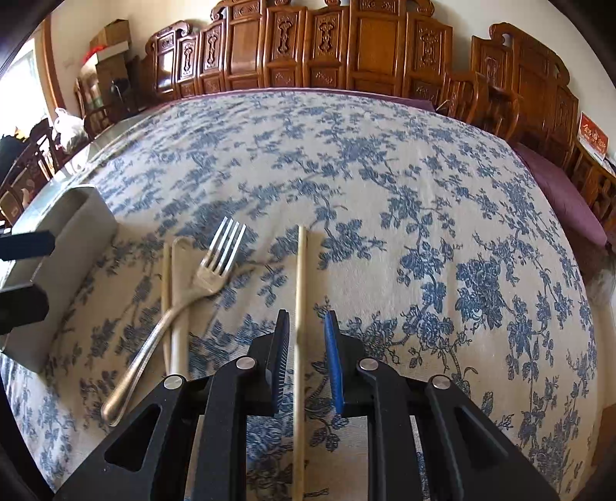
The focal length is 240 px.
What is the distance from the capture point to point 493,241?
170 millimetres

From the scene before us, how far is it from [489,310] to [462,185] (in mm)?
160

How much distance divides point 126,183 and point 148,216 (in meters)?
0.13

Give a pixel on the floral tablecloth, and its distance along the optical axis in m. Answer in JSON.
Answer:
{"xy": [385, 185], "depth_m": 0.216}

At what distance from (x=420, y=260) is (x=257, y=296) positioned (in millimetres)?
118

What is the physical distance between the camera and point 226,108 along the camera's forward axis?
0.42 meters

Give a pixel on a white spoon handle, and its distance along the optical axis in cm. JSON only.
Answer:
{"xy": [180, 340], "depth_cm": 12.6}

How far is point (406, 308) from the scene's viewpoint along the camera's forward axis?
139 millimetres

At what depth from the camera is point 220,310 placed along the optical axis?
14.3 centimetres

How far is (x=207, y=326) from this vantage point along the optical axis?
136 mm

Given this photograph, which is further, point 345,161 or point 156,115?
point 156,115

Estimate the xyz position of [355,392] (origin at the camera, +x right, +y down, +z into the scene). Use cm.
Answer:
(1.6, 4.3, 6.8)

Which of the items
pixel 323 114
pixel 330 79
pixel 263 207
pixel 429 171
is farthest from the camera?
pixel 330 79

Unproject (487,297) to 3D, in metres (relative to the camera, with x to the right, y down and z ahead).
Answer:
(0.135, 0.028, 0.137)

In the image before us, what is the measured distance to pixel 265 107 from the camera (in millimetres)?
396

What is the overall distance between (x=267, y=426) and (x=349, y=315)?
8.0 centimetres

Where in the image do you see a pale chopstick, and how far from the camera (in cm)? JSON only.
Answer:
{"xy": [299, 308], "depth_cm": 14.0}

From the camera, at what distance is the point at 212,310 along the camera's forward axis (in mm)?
143

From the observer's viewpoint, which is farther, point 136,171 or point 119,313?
point 136,171

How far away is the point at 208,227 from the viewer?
0.19 m
